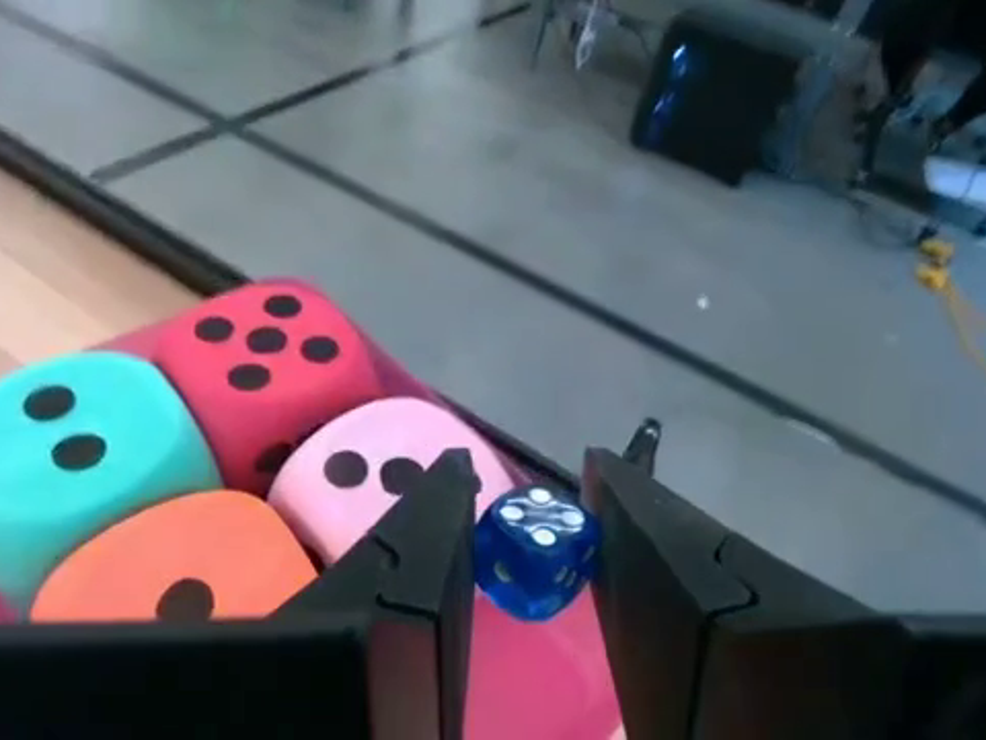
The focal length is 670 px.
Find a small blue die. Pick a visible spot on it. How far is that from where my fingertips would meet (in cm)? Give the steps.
Where the fingertips would meet: at (537, 481), depth ≈ 10.9 cm
Small blue die: at (537, 533), depth ≈ 9.0 cm
Ahead = object depth - fingertip depth = 9.0 - 10.9 = -1.9 cm
Right of the fingertips ≈ -0.2 cm
Down from the fingertips ≈ 0.4 cm
Straight-line distance = sqrt(ahead^2 + right^2 + down^2) = sqrt((-1.9)^2 + (-0.2)^2 + 0.4^2) = 2.0 cm
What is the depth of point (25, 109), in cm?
204.4
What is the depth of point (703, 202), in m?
2.362
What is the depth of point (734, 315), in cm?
192.2
